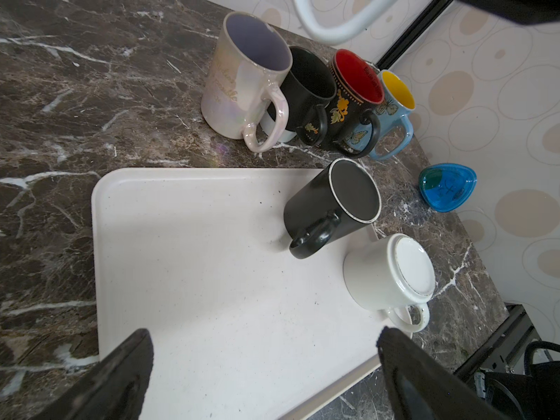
Q1. For this image, determine the depth of the smaller white mug at pixel (x=391, y=272).
A1. Around 11.2 inches.

Q2. In this picture, how far from the camera is the black mug at pixel (x=333, y=207)?
A2. It's about 10.2 inches away.

Q3. Guess how far point (x=122, y=389) is from the lens.
A3. Estimated at 2.9 inches.

